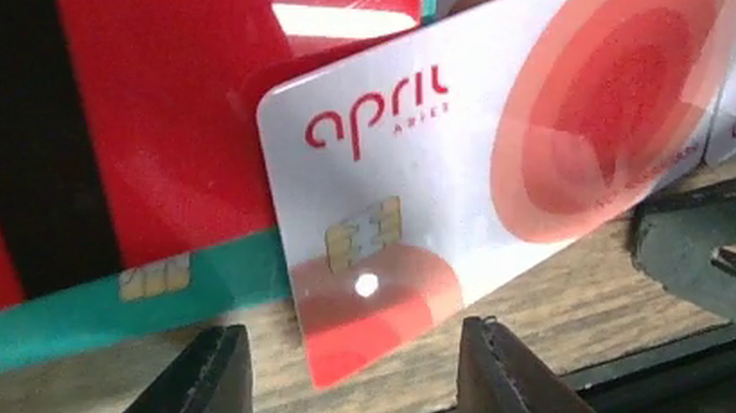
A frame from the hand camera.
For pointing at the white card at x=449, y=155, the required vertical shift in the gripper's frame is up.
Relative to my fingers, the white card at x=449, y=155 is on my right.
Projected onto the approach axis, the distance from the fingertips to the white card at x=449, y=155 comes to 1.3 cm.
